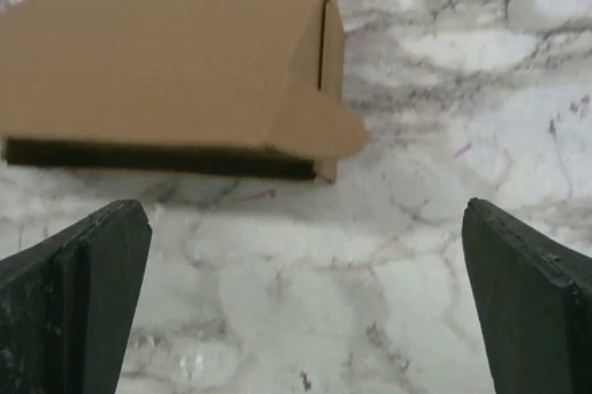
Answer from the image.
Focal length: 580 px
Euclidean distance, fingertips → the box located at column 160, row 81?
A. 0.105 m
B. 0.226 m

A

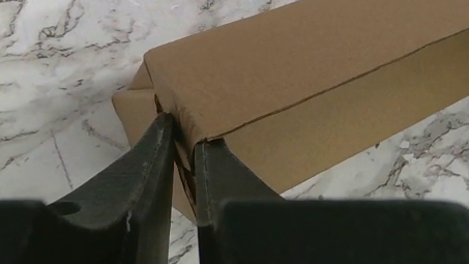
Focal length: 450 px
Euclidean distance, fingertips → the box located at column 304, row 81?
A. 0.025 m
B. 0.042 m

B

